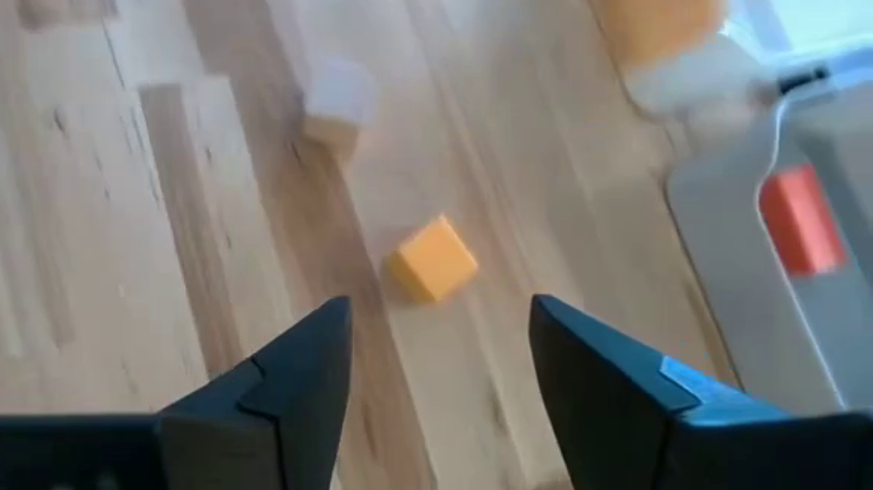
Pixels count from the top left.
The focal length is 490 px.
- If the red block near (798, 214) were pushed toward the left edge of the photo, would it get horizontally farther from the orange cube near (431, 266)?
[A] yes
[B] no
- [B] no
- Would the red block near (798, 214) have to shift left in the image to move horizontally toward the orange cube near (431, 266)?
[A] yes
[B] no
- [A] yes
